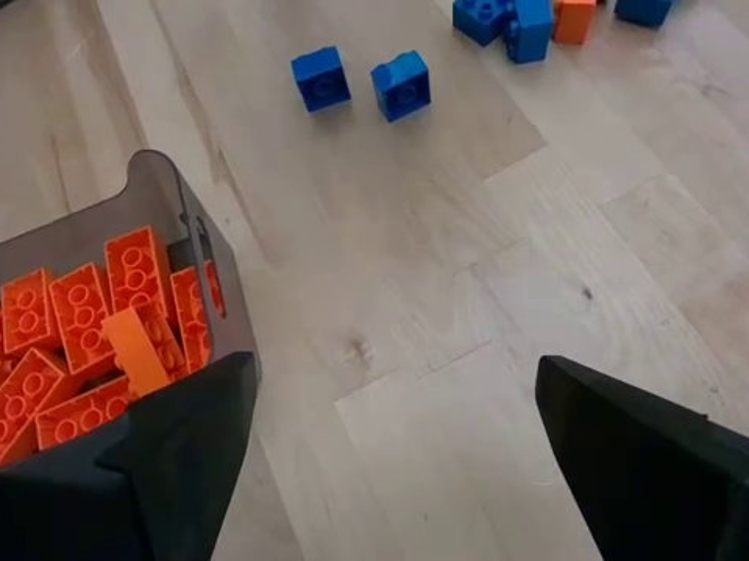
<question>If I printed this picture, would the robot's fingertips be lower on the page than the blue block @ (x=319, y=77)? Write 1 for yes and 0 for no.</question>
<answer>1</answer>
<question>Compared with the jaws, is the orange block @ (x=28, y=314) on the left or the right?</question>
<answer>left</answer>
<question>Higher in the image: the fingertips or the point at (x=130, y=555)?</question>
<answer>the fingertips</answer>
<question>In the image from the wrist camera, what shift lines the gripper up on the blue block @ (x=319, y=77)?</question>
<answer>3.6 centimeters left, 6.7 centimeters up</answer>
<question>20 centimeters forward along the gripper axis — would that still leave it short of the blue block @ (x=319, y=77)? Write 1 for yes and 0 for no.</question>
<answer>1</answer>
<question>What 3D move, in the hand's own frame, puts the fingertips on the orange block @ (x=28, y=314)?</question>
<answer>21.3 centimeters left, 7.0 centimeters down, 18.7 centimeters forward</answer>
